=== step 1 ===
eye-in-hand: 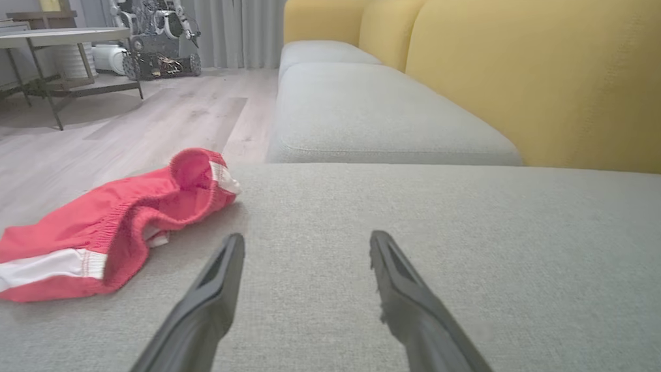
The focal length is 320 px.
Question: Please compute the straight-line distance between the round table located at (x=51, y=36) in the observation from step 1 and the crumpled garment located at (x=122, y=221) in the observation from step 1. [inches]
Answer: 76.1 inches

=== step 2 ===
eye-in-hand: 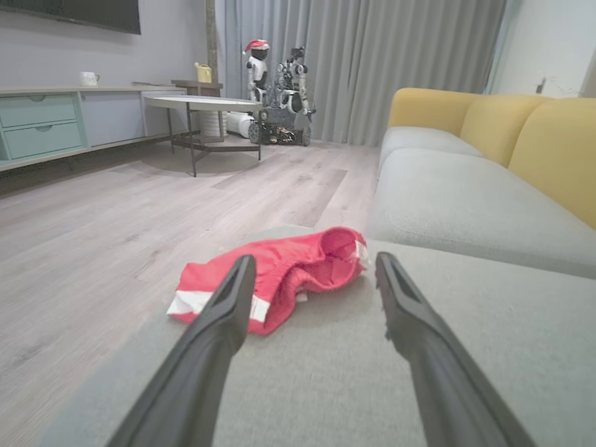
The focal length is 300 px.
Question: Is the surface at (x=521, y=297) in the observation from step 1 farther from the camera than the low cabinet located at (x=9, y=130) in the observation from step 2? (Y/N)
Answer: N

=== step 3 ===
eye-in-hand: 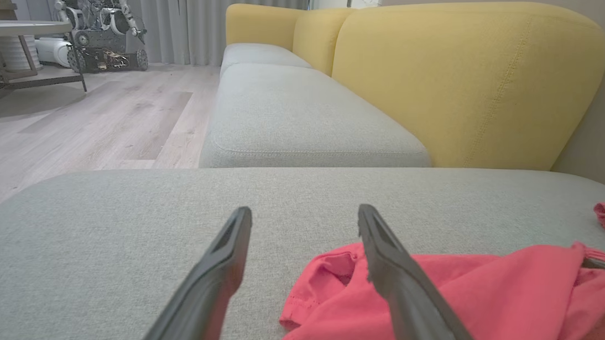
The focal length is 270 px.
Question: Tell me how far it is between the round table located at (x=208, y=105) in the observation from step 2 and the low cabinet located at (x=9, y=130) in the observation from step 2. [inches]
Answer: 39.9 inches

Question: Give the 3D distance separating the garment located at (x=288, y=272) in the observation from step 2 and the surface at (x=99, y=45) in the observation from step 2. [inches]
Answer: 108.7 inches

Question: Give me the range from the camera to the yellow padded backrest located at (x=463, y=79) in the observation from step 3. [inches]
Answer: 25.5 inches

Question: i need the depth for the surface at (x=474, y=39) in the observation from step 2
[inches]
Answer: 122.6 inches

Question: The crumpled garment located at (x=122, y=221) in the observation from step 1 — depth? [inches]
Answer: 10.3 inches

